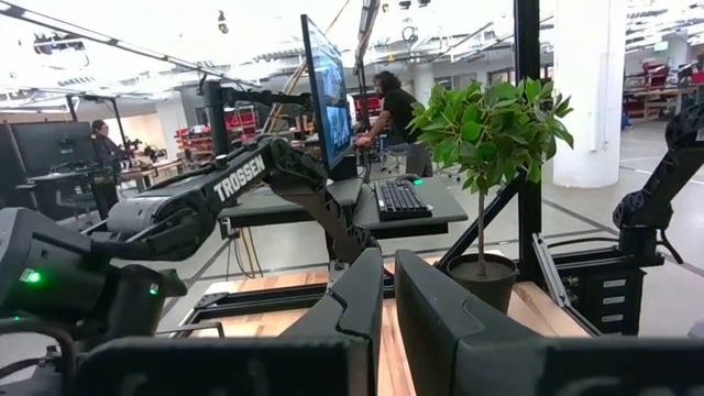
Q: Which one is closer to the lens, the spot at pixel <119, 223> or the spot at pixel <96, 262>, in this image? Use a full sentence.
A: Measured from the camera, the closer of the spot at pixel <119, 223> and the spot at pixel <96, 262> is the spot at pixel <96, 262>.
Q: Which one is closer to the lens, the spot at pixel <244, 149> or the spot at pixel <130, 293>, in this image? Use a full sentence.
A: Measured from the camera, the closer of the spot at pixel <244, 149> and the spot at pixel <130, 293> is the spot at pixel <130, 293>.
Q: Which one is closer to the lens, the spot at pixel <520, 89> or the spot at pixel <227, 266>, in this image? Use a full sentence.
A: Measured from the camera, the closer of the spot at pixel <520, 89> and the spot at pixel <227, 266> is the spot at pixel <520, 89>.
